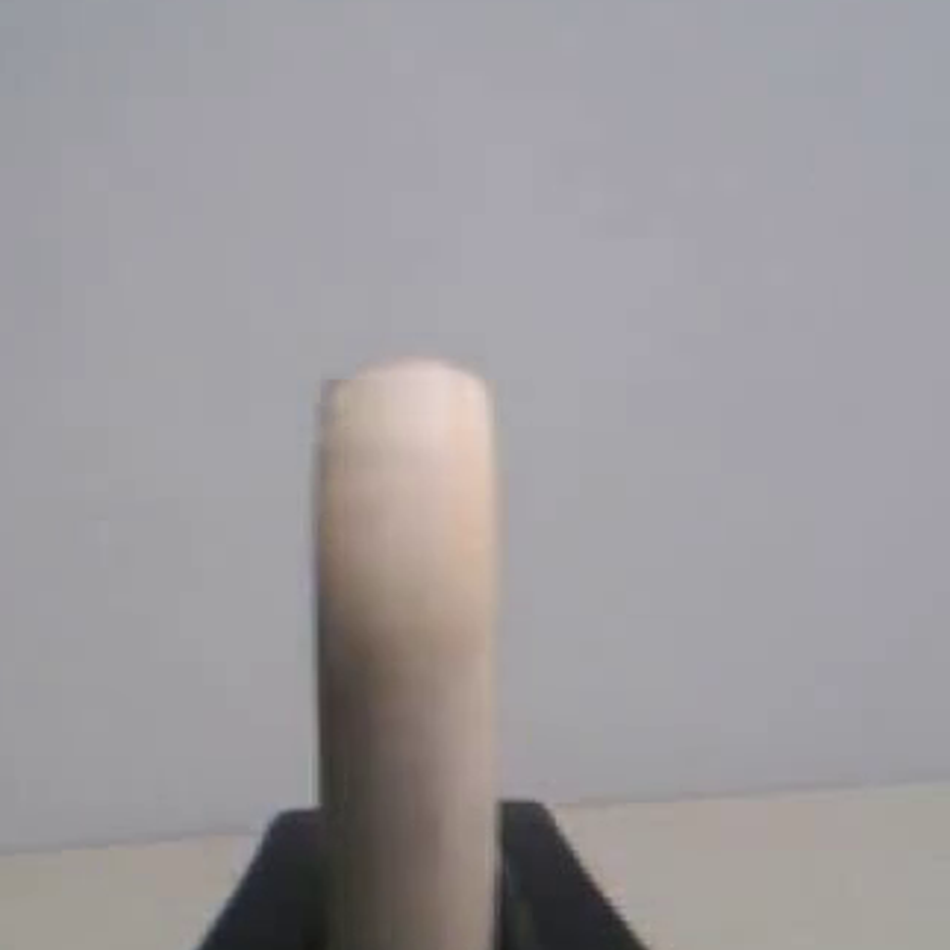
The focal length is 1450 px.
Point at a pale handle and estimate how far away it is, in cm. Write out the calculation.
Position in the image: (410, 745)
Opposite edges: (318, 818), (497, 817)
Size in the image = √((497 − 318)² + (818 − 817)²) = 179 px
Actual size ≈ 1.1 cm
Distance = focal length × actual size / size in the image = 1450 × 1.1 / 179 = 8.9 cm
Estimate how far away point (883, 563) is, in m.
0.495
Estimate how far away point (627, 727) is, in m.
0.550
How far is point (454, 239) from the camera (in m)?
0.496
